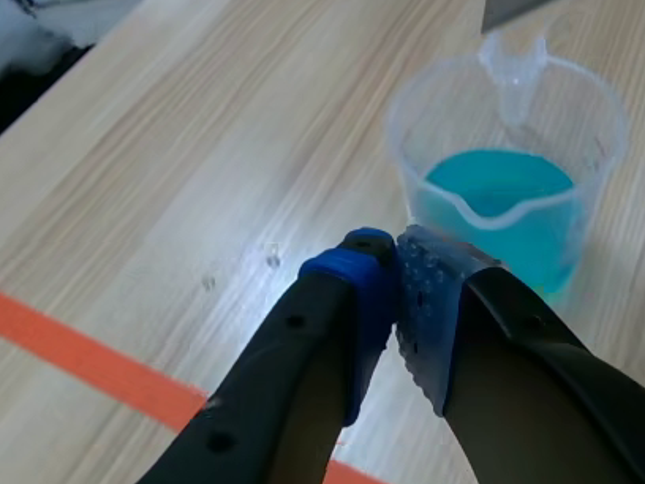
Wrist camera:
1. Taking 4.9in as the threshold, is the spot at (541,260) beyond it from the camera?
Yes
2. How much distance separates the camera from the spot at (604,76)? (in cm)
37.0cm
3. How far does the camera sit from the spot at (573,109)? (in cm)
26.3cm
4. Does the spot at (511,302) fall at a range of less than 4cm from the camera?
No
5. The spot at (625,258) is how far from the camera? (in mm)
296mm
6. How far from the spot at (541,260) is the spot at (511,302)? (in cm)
17.2cm
